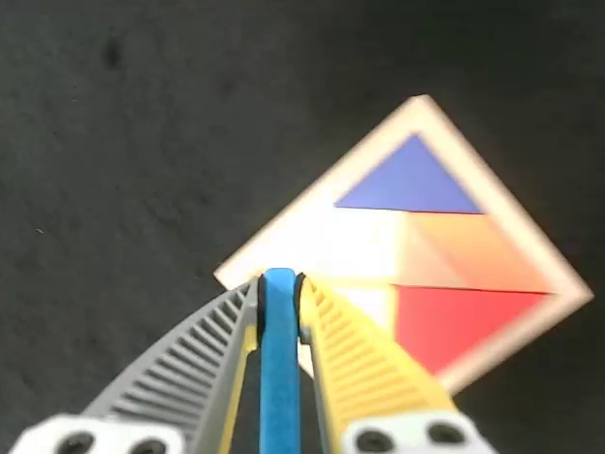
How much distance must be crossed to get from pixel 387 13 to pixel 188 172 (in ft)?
0.351

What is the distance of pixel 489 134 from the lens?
184 mm

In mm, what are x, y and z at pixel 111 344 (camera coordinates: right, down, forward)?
(-92, 57, 213)

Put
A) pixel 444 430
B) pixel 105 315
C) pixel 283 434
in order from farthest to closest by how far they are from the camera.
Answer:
pixel 105 315
pixel 283 434
pixel 444 430

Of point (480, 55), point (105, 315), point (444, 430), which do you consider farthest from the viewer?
point (105, 315)

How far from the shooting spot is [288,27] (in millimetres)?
178

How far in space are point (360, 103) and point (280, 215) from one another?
0.059 meters

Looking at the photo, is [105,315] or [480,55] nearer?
[480,55]

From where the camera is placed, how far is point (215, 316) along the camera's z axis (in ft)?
0.361

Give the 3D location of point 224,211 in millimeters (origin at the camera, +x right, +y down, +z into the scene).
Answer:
(-36, -7, 203)

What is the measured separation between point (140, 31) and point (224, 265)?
10.7 centimetres

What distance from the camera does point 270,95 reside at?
0.624 ft

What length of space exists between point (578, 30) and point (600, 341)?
0.138 meters

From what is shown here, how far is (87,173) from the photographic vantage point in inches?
7.91

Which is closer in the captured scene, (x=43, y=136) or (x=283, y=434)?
(x=283, y=434)

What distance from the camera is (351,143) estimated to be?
7.52 inches

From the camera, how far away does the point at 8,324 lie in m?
0.215

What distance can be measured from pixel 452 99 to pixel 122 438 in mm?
166

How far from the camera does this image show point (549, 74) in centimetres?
17.7

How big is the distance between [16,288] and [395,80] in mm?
200

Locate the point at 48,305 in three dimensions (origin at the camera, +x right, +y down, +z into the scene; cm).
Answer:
(-12.2, 3.8, 21.1)

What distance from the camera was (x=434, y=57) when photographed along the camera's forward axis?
0.578ft

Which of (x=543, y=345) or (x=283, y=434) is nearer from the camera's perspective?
(x=283, y=434)
